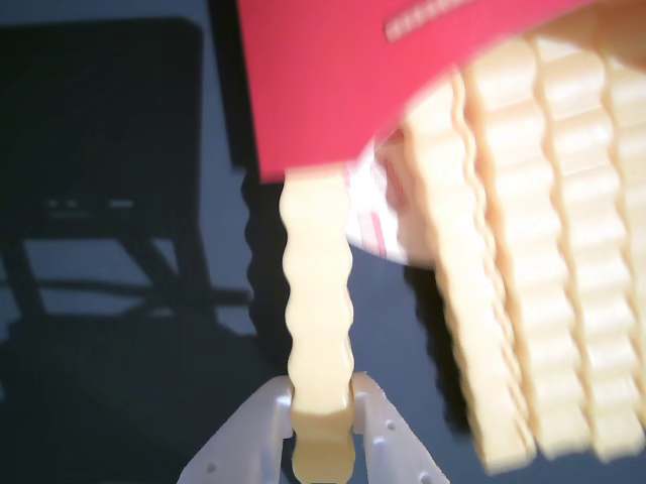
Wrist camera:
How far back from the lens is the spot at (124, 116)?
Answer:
Approx. 12.6 cm
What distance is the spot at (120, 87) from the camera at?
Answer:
Approx. 12.5 cm
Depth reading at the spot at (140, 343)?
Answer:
Approx. 13.7 cm
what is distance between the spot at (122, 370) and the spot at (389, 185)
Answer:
Approx. 9.0 cm
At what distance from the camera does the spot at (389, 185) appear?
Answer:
Approx. 13.2 cm
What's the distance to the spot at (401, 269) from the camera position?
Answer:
Approx. 13.8 cm
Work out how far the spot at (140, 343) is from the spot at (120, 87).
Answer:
Approx. 6.8 cm
